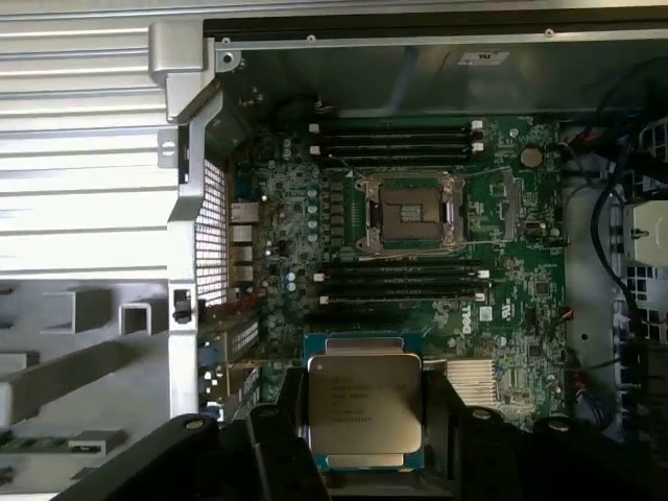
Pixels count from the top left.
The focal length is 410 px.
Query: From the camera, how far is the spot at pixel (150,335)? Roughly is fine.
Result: Approx. 37 cm
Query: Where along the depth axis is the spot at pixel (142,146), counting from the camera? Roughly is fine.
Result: Approx. 41 cm
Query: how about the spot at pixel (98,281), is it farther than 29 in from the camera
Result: No
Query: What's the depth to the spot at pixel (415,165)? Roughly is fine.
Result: Approx. 38 cm
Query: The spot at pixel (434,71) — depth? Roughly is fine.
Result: Approx. 30 cm
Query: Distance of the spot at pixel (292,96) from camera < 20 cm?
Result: No
